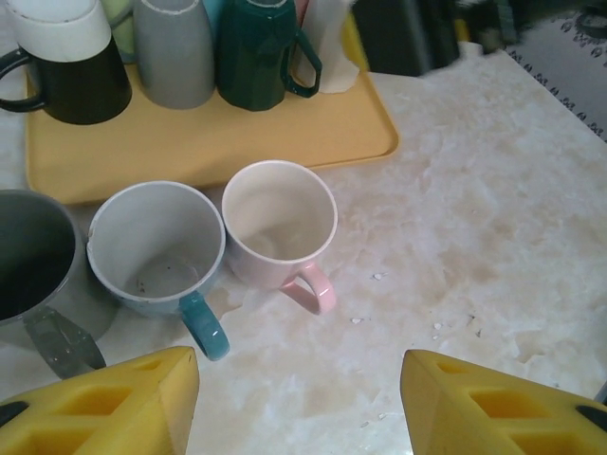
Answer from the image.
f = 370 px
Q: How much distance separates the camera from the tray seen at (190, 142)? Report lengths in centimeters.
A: 39cm
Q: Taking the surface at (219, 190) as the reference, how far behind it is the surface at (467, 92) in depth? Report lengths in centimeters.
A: 15cm
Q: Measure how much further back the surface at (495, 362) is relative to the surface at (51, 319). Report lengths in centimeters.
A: 15cm
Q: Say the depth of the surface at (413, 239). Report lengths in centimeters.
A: 39cm
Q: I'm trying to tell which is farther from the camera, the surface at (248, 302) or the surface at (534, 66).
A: The surface at (534, 66)
